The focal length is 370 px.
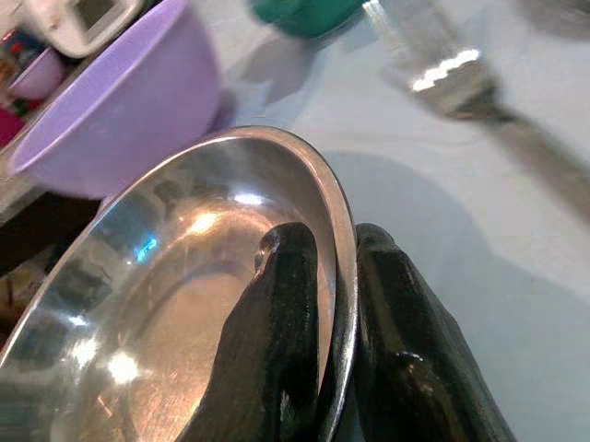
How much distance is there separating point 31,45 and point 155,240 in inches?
42.61

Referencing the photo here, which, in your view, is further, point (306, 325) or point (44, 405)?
point (44, 405)

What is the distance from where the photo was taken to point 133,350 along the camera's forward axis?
16.5 cm

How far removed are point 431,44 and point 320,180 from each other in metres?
0.088

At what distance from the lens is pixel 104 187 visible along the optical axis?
0.188 metres

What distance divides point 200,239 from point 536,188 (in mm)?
133

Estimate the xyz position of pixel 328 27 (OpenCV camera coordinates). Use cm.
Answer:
(1.8, -10.7, 21.3)

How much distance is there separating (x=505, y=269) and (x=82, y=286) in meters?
0.179

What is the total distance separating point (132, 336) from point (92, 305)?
0.028 metres

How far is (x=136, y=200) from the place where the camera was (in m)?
0.181

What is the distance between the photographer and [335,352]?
0.226ft

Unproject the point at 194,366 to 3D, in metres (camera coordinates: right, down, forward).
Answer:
(-0.038, 0.057, 0.140)

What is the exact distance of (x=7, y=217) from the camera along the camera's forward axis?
0.486m

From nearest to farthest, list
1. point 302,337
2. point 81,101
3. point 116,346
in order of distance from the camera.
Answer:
point 302,337 < point 116,346 < point 81,101

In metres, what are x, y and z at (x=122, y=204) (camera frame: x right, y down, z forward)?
(-0.085, -0.005, 0.182)

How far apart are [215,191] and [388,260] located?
0.111 metres

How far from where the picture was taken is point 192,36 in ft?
0.613

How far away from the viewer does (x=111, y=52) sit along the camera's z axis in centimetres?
27.1

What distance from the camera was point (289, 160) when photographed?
127 mm

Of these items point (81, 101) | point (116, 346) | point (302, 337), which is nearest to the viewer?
point (302, 337)

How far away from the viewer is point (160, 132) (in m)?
0.181

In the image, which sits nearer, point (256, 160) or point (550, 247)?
point (550, 247)

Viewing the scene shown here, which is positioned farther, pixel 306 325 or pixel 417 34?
pixel 417 34
